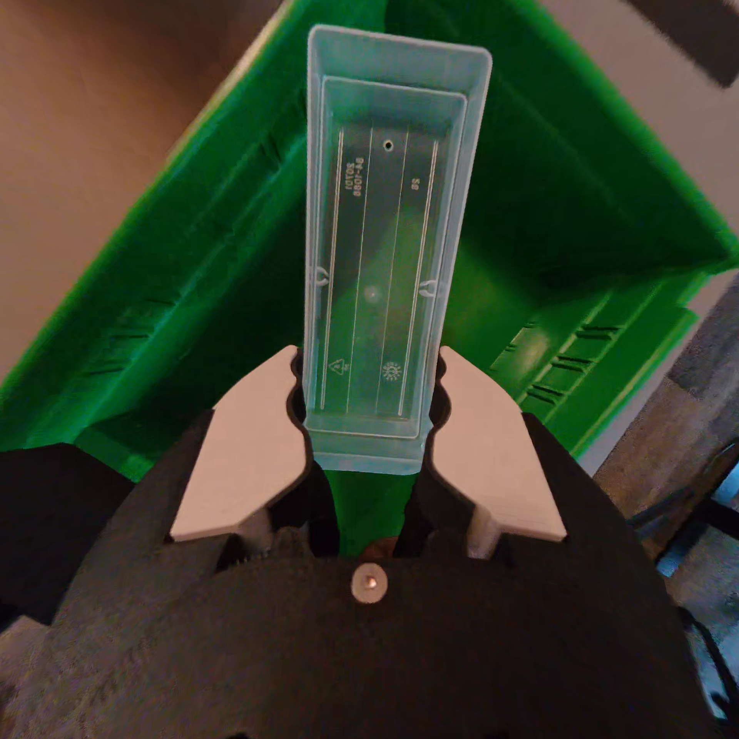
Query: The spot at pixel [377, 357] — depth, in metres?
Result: The spot at pixel [377, 357] sits about 0.130 m away.
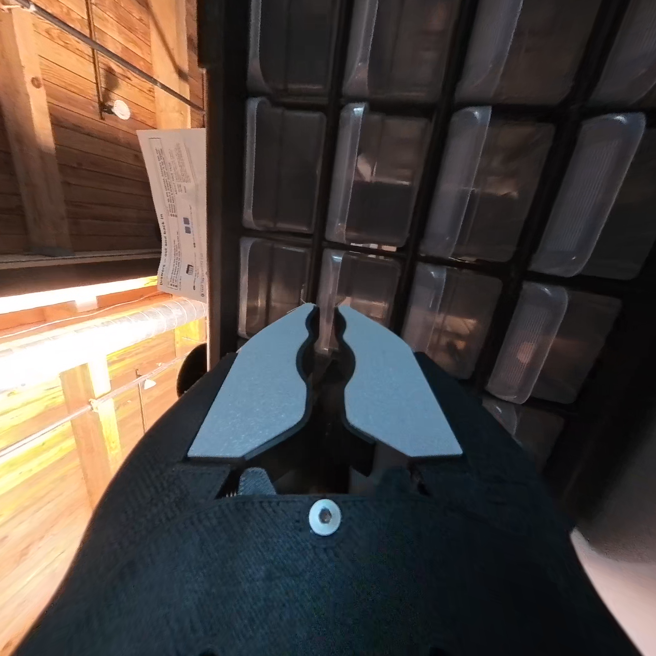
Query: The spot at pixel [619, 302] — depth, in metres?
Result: The spot at pixel [619, 302] sits about 0.116 m away.
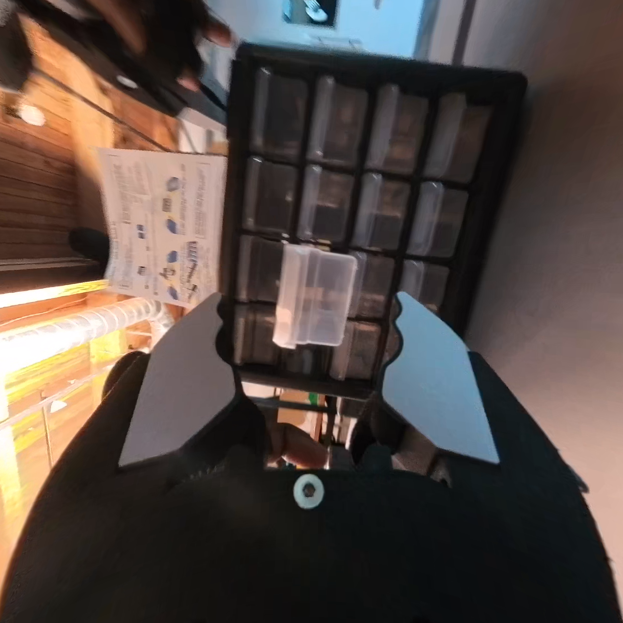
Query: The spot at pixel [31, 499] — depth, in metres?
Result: The spot at pixel [31, 499] sits about 2.658 m away.
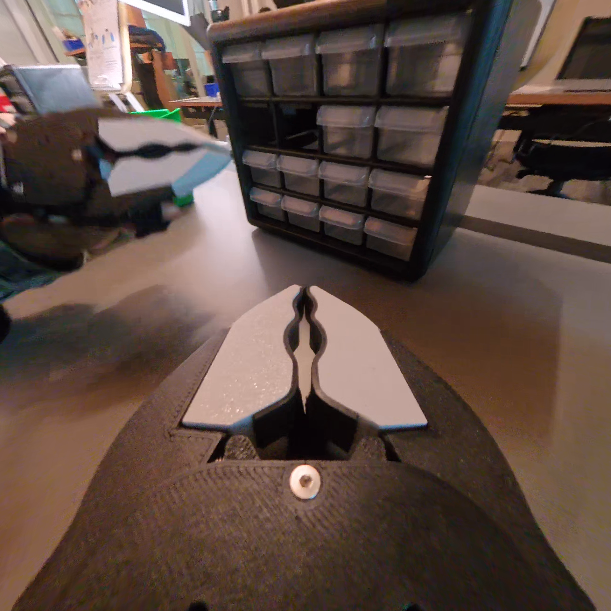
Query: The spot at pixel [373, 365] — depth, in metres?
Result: The spot at pixel [373, 365] sits about 0.081 m away.
